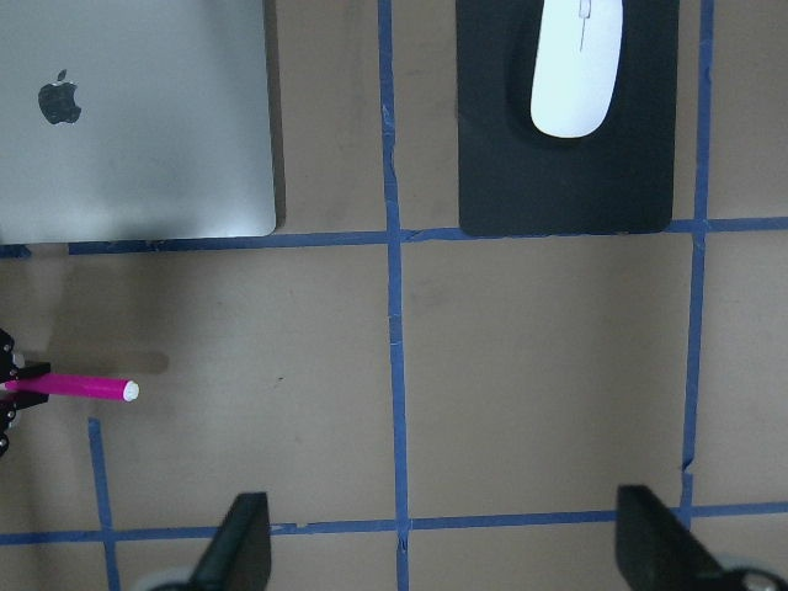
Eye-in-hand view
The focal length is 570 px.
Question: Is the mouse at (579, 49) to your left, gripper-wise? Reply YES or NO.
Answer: NO

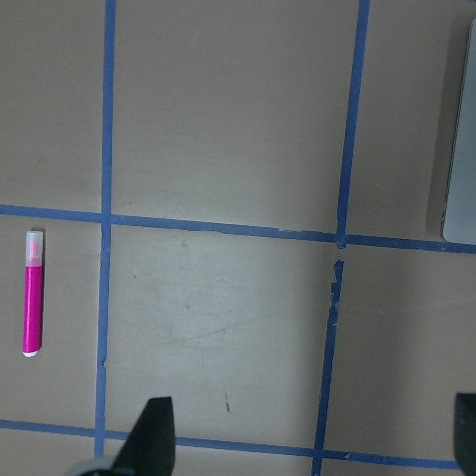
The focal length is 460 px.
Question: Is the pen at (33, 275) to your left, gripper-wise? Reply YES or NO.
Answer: YES

